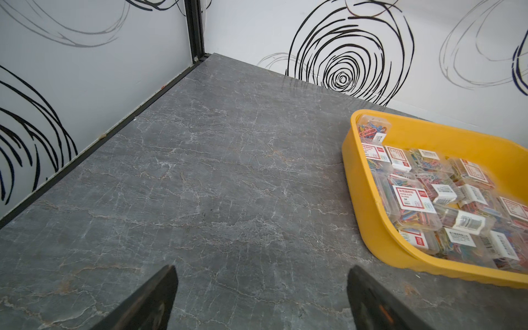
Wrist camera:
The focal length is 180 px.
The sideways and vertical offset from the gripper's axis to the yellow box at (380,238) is 138 millimetres right and 80 millimetres down.
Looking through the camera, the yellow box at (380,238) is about 216 millimetres away.
